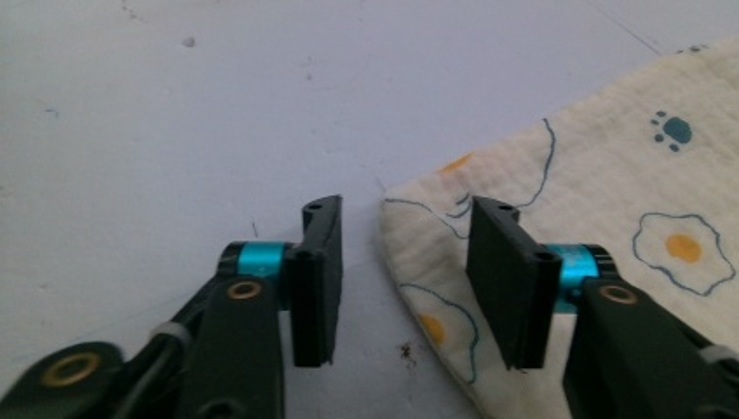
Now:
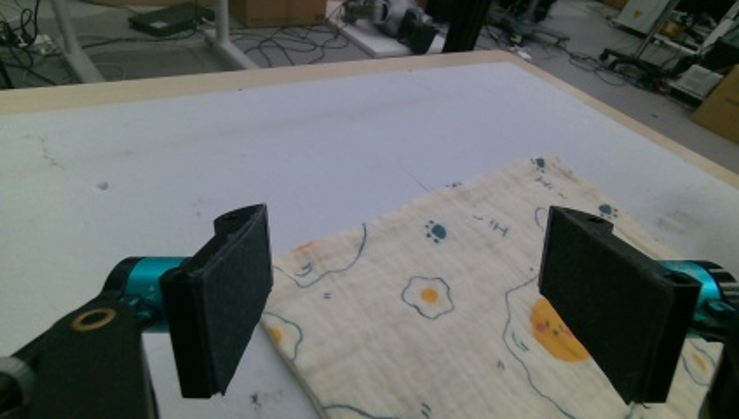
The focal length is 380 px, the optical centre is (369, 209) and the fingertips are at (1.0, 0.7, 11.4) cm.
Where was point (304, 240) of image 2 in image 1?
[455, 152]
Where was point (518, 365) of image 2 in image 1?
out of view
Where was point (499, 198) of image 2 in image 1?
out of view
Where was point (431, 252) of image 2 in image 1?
[669, 168]
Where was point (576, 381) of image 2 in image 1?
out of view
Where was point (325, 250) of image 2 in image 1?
[491, 170]
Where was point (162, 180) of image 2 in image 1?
[260, 35]
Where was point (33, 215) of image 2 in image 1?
[114, 78]
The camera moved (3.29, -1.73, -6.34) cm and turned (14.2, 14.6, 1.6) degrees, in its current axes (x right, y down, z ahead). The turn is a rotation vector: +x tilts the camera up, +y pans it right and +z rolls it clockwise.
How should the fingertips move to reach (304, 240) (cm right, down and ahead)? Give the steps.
In image 1: (455, 152)
Lens distortion: small
Without the rotation = (455, 152) rotated by (-14.2, -14.6, -1.6) degrees = (356, 246)
Shift in x = 356 - 304 = 52 px
Pixels from centre = 356 - 369 = -13 px
Depth = (focal length * move right - pixels from centre * move ahead) / shift = (380 * 3.29 - (-13) * (-6.34)) / 52 = (1250.2 - 82.42) / 52 = 1167.78 / 52 = 22.5 cm
Right of the camera = (x - centre x) * depth / focal length = (304 - 369) * 22.5 / 380 = -3.8 cm
Down from the camera = (y - centre y) * depth / focal length = (240 - 209) * 22.5 / 380 = 1.8 cm
From the fingertips = (right, down, depth) - fingertips = (-3.8, 1.8, 22.5) - (1.0, 0.7, 11.4) = (-4.8, 1.1, 11.1) cm
Between the fingers? no
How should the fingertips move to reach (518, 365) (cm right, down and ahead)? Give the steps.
In image 1: out of view, so can't triangulate
Depth: about 18.7 cm
Right of the camera = (x - centre x) * depth / focal length = (518 - 369) * 18.7 / 380 = 7.3 cm
Down from the camera = (y - centre y) * depth / focal length = (365 - 209) * 18.7 / 380 = 7.7 cm
From the fingertips = (right, down, depth) - fingertips = (7.3, 7.7, 18.7) - (1.0, 0.7, 11.4) = (6.3, 7.0, 7.3) cm
Between the fingers? no
